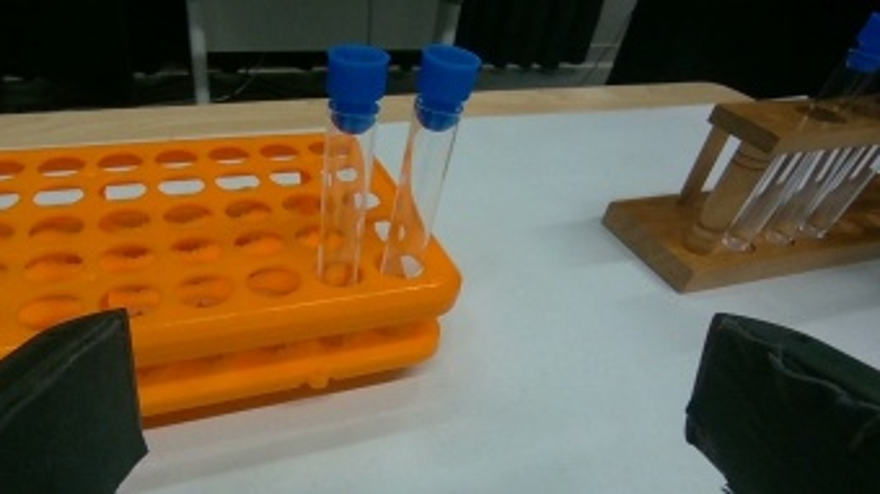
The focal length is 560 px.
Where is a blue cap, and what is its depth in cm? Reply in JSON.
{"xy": [358, 60], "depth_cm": 14.9}
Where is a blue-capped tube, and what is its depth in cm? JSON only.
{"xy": [449, 63], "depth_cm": 15.1}
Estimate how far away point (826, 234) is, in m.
0.32
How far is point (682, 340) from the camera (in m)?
0.26
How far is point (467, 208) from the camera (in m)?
0.33
